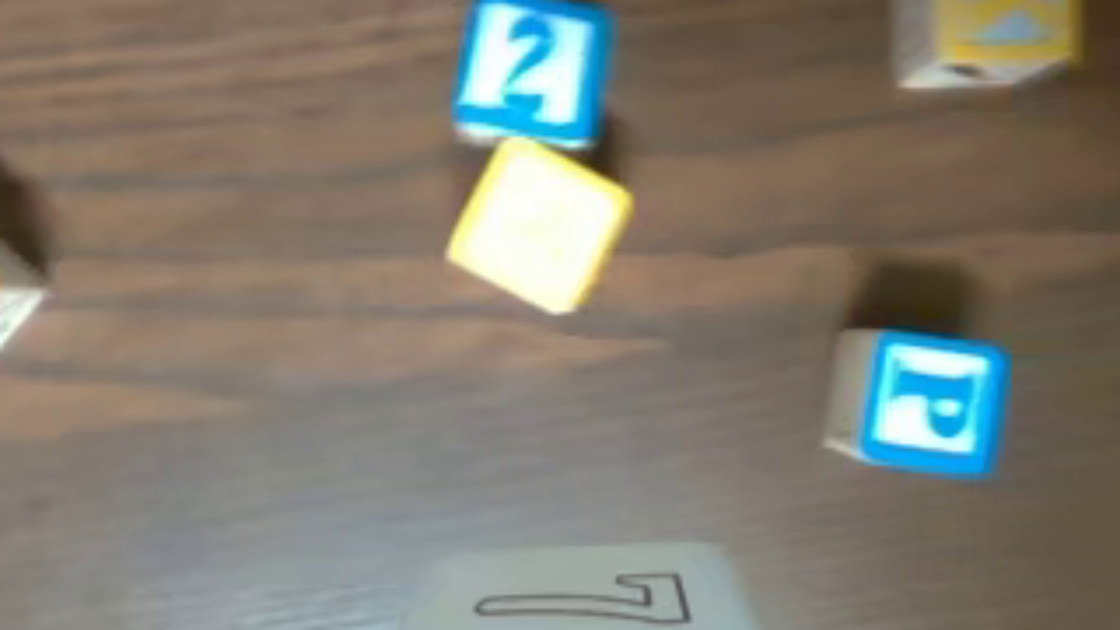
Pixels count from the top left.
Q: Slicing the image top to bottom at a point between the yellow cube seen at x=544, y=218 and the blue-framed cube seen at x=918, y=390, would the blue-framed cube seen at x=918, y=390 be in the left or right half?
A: Right.
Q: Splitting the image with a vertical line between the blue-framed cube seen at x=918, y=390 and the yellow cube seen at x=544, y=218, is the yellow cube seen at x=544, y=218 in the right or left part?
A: Left.
